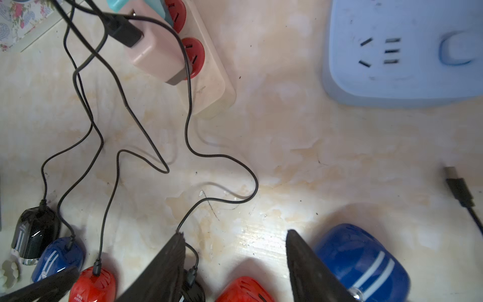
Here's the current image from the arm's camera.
Q: Would shifting the red shaver @ (91, 287) a little to the right in the picture bring it closer to the cream strip @ (209, 78) there?
A: Yes
Q: If a tool sweeps the cream strip @ (209, 78) leftward in the camera image, does the cream strip @ (209, 78) get closer to the red shaver @ (91, 287)?
A: Yes
